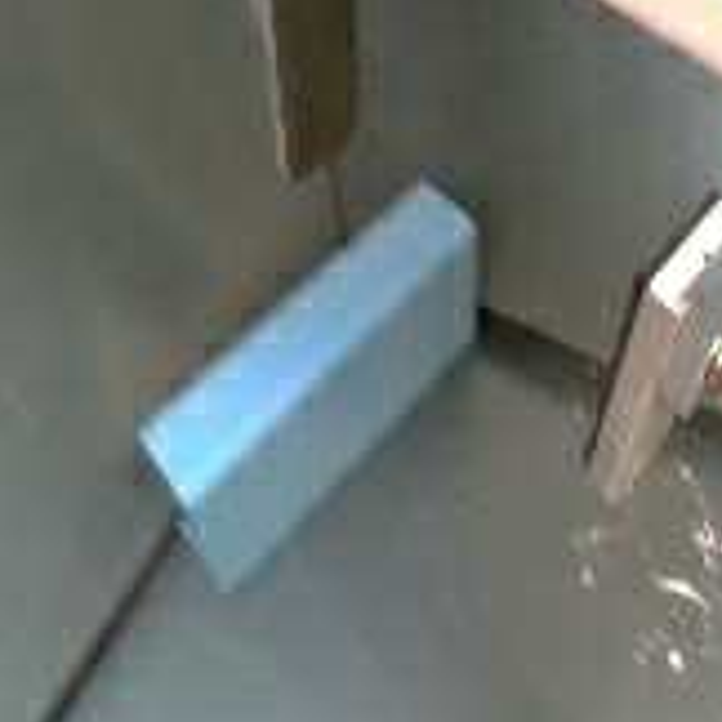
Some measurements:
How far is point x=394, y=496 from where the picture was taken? Approximately 20 cm
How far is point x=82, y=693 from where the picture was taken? Approximately 18 cm
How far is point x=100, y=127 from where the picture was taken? Approximately 20 cm
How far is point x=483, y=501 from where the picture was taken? Approximately 20 cm
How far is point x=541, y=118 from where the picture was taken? Approximately 22 cm
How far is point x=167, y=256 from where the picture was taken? Approximately 21 cm
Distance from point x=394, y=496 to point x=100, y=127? Approximately 11 cm
